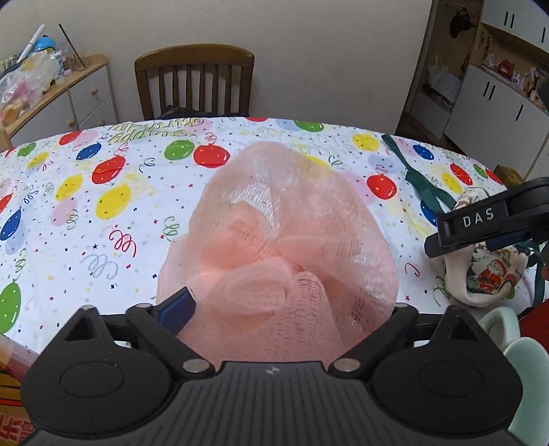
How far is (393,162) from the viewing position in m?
0.292

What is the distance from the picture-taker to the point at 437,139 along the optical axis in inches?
79.21

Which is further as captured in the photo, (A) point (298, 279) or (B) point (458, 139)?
(B) point (458, 139)

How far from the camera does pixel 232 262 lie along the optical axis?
0.094 meters

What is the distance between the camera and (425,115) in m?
2.115

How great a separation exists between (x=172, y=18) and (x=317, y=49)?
53.5cm

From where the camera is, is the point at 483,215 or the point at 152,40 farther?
the point at 152,40

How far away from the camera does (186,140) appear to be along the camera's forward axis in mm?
282

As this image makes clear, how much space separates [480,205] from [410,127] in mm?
2669

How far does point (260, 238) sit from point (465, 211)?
0.137 metres

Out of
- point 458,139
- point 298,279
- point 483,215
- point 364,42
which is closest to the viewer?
point 298,279

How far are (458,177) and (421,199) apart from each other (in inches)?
4.93

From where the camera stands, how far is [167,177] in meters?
0.236

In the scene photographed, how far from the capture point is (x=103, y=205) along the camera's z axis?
0.676 feet

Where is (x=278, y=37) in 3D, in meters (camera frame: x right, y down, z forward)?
(0.024, -0.669, 0.721)

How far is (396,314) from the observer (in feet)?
0.272

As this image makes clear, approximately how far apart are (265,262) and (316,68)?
970mm

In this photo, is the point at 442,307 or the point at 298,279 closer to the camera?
the point at 298,279

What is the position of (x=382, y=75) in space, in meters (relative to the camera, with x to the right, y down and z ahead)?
(0.455, -0.629, 0.849)

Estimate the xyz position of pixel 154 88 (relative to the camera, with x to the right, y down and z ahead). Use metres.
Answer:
(-0.436, -0.518, 0.780)

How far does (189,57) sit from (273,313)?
2.979 feet

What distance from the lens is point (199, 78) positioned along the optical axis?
0.783 metres

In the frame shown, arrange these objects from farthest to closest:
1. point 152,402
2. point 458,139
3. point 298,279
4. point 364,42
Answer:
point 458,139
point 364,42
point 298,279
point 152,402
